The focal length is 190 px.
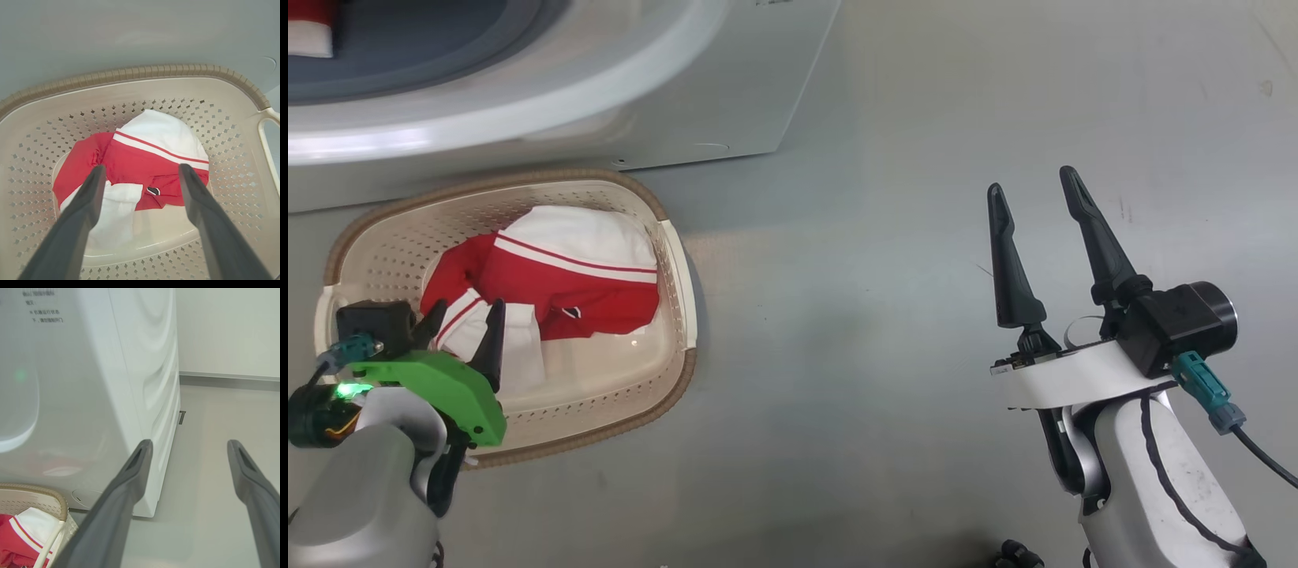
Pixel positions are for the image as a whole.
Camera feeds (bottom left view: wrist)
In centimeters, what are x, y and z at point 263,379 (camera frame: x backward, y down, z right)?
(-75.4, -21.7, 53.1)

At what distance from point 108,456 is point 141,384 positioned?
0.417ft

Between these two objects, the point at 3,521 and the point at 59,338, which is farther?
the point at 3,521

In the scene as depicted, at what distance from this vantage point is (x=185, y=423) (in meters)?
0.725

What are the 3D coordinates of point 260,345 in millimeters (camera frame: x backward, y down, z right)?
(-684, -328, 463)

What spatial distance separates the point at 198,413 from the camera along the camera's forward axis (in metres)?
0.766

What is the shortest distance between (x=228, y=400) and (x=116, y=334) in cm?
69.6

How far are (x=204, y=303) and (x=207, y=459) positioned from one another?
55.7 cm

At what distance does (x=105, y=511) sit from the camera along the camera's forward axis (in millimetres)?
68

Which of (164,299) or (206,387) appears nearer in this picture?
(164,299)

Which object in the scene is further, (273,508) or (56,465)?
(56,465)

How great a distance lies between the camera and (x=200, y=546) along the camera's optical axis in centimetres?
38.9

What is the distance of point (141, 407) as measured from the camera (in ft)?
1.061

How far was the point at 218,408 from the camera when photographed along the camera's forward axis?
0.767 metres

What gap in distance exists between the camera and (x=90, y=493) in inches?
16.08

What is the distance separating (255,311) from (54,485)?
0.812 meters

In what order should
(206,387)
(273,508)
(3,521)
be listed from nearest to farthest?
1. (273,508)
2. (3,521)
3. (206,387)

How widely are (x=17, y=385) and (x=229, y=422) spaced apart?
2.091 feet

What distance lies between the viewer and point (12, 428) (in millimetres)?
350

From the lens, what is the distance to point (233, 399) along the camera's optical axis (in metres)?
0.798

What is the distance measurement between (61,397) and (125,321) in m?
0.123

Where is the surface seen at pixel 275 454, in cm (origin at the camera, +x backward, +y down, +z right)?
(-52.8, 8.2, 42.7)

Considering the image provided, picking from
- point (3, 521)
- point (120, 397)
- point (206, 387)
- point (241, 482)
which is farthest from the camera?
point (206, 387)
